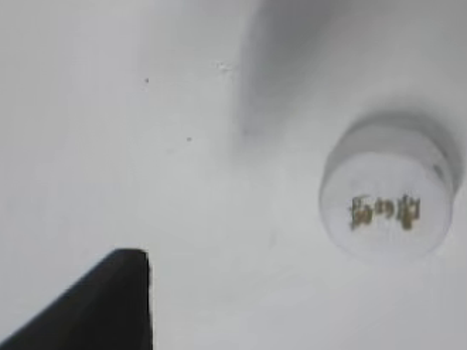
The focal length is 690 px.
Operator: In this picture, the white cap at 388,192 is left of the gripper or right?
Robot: Confirmed: right.
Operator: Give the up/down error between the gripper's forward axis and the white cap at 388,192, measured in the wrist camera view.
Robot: Move 5 mm up.
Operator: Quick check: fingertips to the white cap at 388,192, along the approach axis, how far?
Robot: Something like 28 mm.
